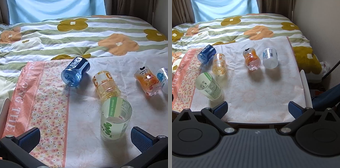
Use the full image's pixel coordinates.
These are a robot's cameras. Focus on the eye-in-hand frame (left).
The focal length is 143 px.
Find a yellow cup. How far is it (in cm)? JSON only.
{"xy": [106, 86], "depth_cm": 37.7}
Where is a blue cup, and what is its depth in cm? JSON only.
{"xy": [75, 73], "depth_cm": 42.0}
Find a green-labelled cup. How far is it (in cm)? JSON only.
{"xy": [115, 120], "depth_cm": 26.7}
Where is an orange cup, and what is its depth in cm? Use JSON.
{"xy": [146, 82], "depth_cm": 39.2}
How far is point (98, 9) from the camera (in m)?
1.470
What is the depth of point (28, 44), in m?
0.981
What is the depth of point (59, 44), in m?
0.960
